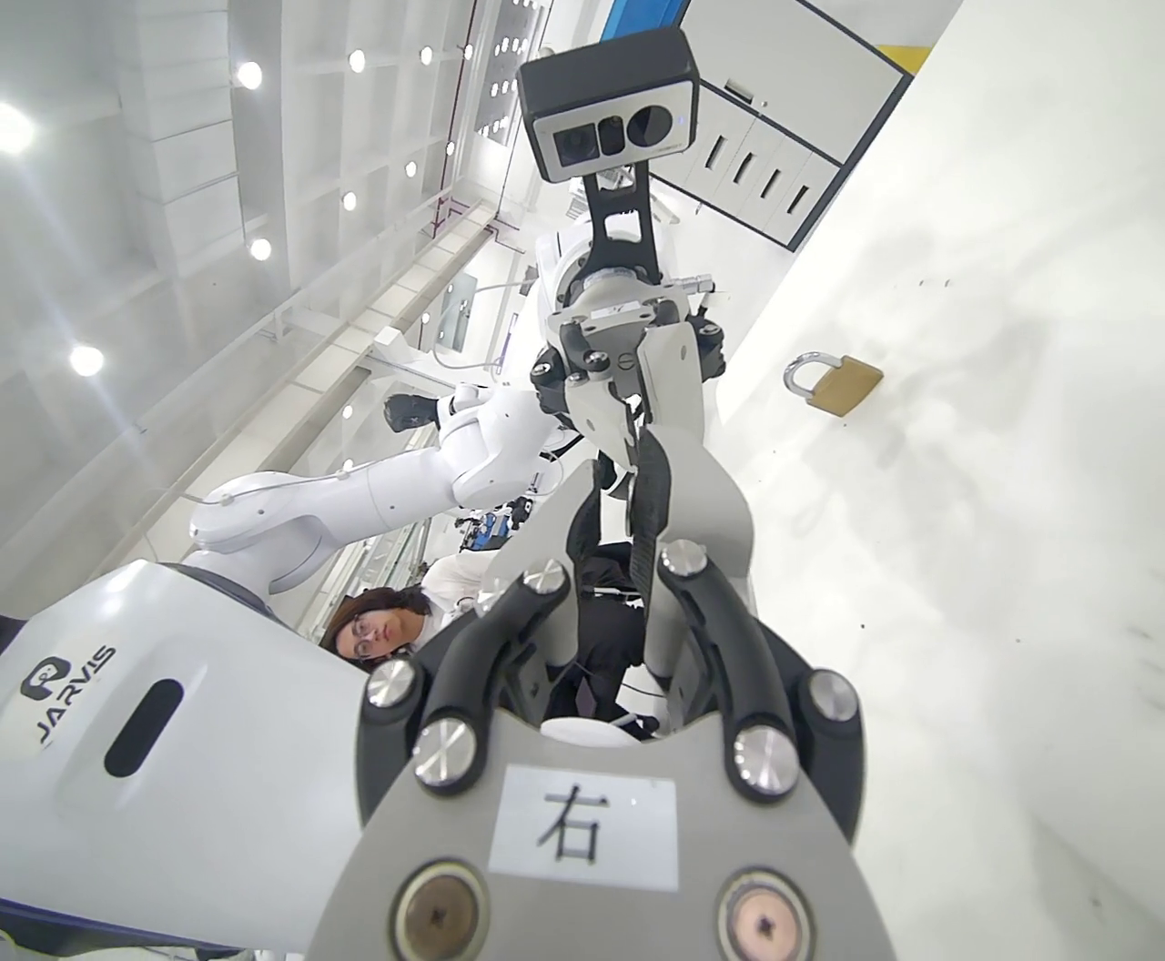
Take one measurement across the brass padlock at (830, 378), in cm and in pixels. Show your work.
True size ~ 4.0 cm
Endpoints: (818, 408), (840, 357)
Size in pixels = sqrt((840 - 818)**2 + (408 - 357)**2) = 56 px
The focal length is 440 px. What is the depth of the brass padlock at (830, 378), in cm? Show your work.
Depth = focal length * true size / size in pixels = 440 * 4.0 / 56 = 31.4 cm
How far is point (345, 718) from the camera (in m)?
0.37
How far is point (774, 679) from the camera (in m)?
0.07
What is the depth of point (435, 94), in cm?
486.0
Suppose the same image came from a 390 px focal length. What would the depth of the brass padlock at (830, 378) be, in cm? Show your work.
Depth = focal length * true size / size in pixels = 390 * 4.0 / 56 = 27.9 cm
